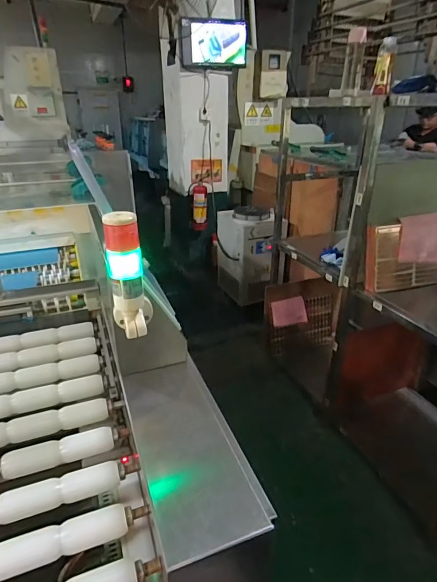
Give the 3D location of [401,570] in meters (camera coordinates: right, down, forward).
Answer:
(0.695, 1.062, 1.433)

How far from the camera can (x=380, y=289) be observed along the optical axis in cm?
183.3

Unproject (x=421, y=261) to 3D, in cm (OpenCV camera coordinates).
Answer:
(87.4, -12.7, 162.5)

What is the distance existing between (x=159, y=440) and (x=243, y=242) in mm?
2334

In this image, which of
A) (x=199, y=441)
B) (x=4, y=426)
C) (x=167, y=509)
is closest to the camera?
(x=167, y=509)

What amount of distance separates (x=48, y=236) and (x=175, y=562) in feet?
4.770

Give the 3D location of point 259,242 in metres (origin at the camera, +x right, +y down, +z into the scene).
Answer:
(0.309, -0.369, 2.884)

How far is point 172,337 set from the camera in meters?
0.760

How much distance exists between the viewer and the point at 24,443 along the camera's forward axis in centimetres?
69.3

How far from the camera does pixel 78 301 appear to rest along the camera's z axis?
3.949 feet

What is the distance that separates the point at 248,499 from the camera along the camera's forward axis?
51.1 cm

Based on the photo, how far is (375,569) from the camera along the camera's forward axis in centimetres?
146.4

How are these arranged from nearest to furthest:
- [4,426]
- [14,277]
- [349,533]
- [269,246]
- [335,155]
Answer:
[4,426] → [14,277] → [349,533] → [335,155] → [269,246]

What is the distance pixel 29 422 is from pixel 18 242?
3.625 feet

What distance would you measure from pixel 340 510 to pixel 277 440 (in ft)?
1.342

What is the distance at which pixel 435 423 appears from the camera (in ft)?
6.500

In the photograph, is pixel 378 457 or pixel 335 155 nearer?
pixel 378 457

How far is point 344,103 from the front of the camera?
147.8 cm

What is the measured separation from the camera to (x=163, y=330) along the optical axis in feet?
2.464

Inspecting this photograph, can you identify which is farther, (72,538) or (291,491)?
(291,491)

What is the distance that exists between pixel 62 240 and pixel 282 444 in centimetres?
144.1

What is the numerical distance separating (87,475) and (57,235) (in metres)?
1.232

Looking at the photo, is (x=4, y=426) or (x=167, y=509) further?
(x=4, y=426)
